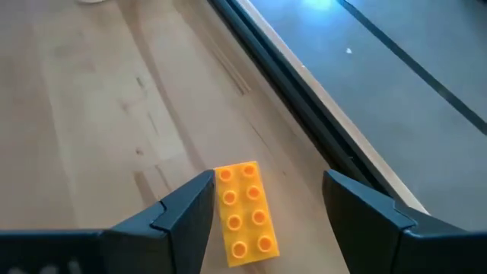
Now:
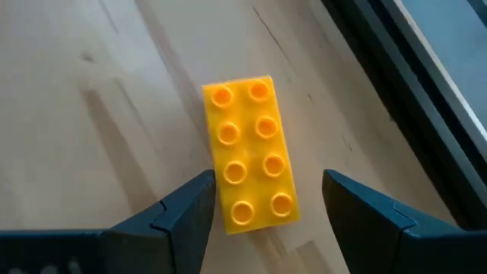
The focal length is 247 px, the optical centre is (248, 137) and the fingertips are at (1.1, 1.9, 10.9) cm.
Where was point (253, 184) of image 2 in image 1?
[246, 230]
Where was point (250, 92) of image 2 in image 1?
[243, 171]
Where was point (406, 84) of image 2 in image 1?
[346, 163]
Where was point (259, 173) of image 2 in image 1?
[249, 222]
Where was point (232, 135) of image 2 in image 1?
[232, 198]
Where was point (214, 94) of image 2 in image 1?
[221, 173]
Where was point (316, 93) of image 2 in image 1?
[289, 171]
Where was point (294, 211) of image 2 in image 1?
[273, 249]
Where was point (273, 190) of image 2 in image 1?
[259, 234]
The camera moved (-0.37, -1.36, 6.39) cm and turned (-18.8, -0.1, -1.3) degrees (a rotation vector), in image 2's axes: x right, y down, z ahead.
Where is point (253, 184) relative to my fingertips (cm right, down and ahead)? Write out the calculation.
In image 1: (246, 230)
Lens distortion: small
Corrected for the turn = (246, 230) rotated by (18.8, 0.1, 1.3) degrees = (245, 145)
Parallax in y = 145 - 184 = -39 px
Pixels from centre = 145 - 137 = 8 px
Depth = (focal length · move down - pixels from centre · move ahead) / parallax = (247 · (-1.36) - 8 · 6.39) / (-39) = (-335.92 - 51.12) / (-39) = -387.04 / (-39) = 9.9 cm
Right of the camera = (x - centre x) · depth / focal length = (253 - 248) · 9.9 / 247 = 0.2 cm
Down from the camera = (y - centre y) · depth / focal length = (184 - 137) · 9.9 / 247 = 1.9 cm
Offset = (right, down, depth) - fingertips = (0.2, 1.9, 9.9) - (1.1, 1.9, 10.9) = (-0.9, 0.0, -1.0) cm
Between the fingers? yes
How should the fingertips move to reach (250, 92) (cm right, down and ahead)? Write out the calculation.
In image 1: (243, 171)
Lens distortion: small
Corrected for the turn = (243, 171) rotated by (18.8, 0.1, 1.3) degrees = (244, 89)
Parallax in x = 244 - 250 = -6 px, too small to triangulate
Depth ≈ 10.3 cm
Right of the camera = (x - centre x) · depth / focal length = (250 - 248) · 10.3 / 247 = 0.1 cm
Down from the camera = (y - centre y) · depth / focal length = (92 - 137) · 10.3 / 247 = -1.9 cm
Offset = (right, down, depth) - fingertips = (0.1, -1.9, 10.3) - (1.1, 1.9, 10.9) = (-1.0, -3.8, -0.6) cm
Between the fingers? no
